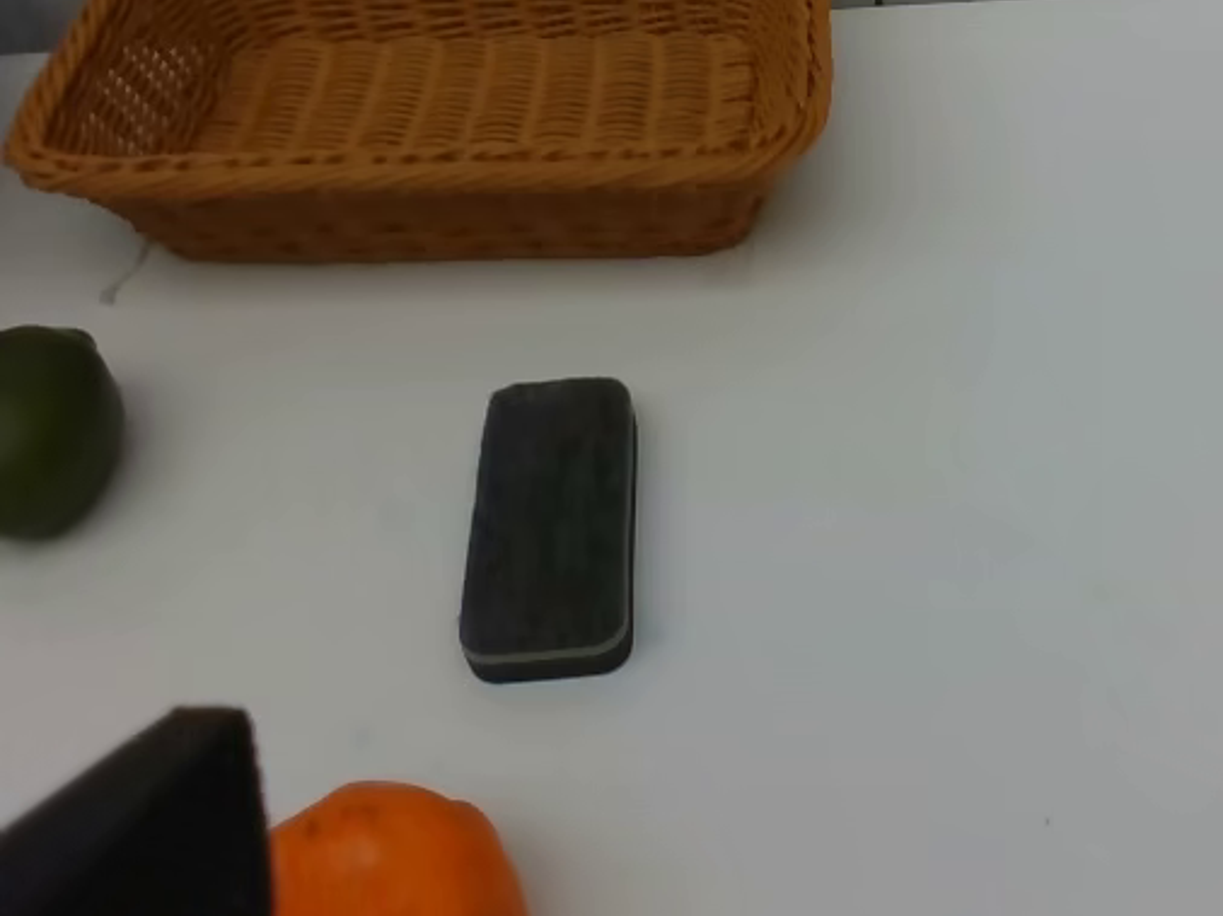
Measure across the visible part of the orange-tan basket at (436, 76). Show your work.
True size ≈ 29.2 cm
Opposite edges: (27, 93), (829, 62)
Apparent size = √((829 − 27)² + (93 − 62)²) = 803 px
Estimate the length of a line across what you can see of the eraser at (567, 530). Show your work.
True size ≈ 5.0 cm
Opposite edges: (472, 528), (634, 533)
Apparent size = √((634 − 472)² + (533 − 528)²) = 162 px
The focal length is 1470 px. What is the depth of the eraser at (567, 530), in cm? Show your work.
Depth = focal length × true size ÷ apparent size = 1470 × 5.0 ÷ 162 = 45.4 cm
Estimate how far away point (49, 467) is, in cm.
45.5
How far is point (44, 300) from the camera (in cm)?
55.3
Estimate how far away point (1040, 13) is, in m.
0.66
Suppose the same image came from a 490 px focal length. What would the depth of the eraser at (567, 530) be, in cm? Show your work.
Depth = focal length × true size ÷ apparent size = 490 × 5.0 ÷ 162 = 15.1 cm
